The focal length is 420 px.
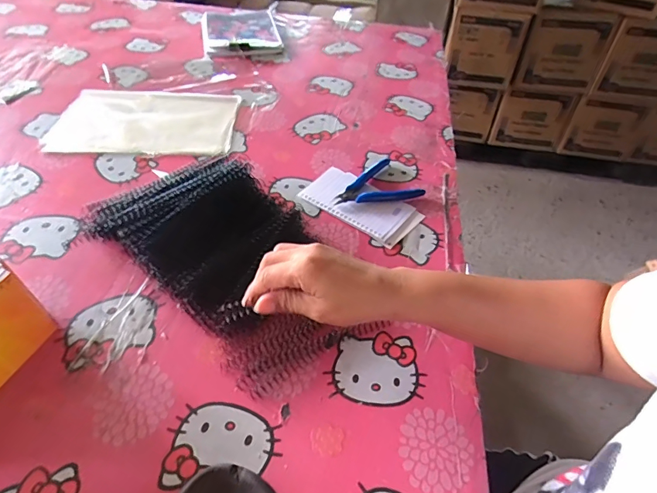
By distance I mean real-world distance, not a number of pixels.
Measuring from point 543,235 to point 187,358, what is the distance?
5.387ft

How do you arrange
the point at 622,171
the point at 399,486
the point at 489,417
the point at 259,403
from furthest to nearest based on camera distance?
the point at 622,171
the point at 489,417
the point at 259,403
the point at 399,486

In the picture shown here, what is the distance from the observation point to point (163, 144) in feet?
2.01

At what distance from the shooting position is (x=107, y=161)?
1.927 feet

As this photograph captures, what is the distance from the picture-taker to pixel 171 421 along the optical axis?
356mm

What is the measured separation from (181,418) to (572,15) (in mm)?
1823

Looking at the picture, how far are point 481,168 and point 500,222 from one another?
0.35 metres

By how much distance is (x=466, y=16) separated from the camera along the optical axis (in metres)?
1.52

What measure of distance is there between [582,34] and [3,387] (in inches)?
75.50

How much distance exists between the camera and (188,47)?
2.824 feet

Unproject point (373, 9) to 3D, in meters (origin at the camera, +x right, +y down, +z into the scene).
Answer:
(0.202, -1.063, 1.860)

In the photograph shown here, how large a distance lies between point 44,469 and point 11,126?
0.53m

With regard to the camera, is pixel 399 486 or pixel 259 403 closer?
pixel 399 486

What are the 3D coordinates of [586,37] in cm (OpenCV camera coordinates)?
(97.0, -78.5, 153.0)

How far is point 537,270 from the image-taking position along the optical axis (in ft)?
5.37

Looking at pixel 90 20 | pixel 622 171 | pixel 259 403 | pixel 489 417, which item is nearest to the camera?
pixel 259 403

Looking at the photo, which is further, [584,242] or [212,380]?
[584,242]

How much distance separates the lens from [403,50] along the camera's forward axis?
894mm

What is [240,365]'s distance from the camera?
0.39 meters

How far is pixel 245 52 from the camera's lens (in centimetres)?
83.3

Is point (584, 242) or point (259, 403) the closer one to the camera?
point (259, 403)

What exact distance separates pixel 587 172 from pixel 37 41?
2.13 metres

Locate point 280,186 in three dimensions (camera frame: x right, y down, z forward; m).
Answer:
(-0.064, -0.082, 0.571)
